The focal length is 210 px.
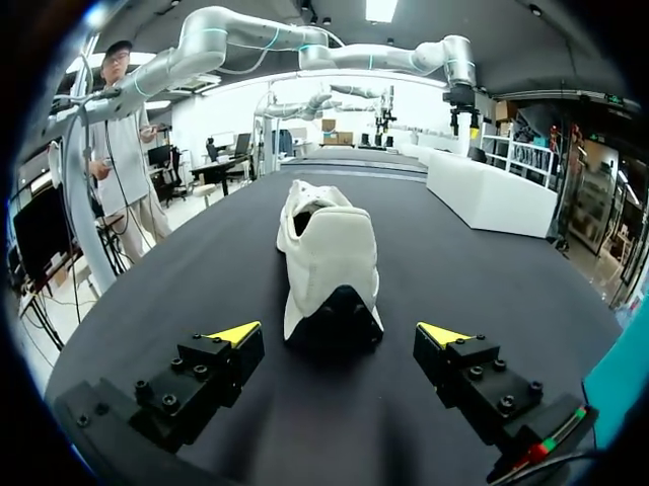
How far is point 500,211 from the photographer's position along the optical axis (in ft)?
1.280

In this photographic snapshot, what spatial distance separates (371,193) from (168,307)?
56.3cm

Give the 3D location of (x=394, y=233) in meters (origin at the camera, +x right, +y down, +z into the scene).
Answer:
(0.101, -0.029, 0.379)

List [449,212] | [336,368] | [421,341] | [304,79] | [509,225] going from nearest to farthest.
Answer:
[421,341] < [336,368] < [509,225] < [449,212] < [304,79]

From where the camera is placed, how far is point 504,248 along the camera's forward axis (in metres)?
0.345

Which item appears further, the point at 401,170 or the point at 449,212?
the point at 401,170

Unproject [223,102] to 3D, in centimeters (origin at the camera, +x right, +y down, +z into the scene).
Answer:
(-284.5, -359.5, 372.3)

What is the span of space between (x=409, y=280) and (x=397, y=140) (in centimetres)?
416.1

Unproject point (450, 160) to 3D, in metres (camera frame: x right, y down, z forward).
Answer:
(0.318, -0.254, 0.513)

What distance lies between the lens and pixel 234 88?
140.63 inches

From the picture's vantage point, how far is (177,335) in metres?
0.162

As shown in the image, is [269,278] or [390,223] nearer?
[269,278]

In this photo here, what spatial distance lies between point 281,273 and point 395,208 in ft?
1.148

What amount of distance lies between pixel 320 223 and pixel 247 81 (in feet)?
18.050

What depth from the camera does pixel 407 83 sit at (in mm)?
3375

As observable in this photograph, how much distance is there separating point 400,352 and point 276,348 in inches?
4.37

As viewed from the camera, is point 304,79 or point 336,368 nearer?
point 336,368

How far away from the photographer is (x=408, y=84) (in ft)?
11.100

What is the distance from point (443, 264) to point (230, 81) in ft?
18.476

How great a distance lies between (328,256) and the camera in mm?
132

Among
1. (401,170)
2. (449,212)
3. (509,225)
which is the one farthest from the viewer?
(401,170)

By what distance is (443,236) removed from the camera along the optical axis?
14.94 inches

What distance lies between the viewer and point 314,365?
159mm
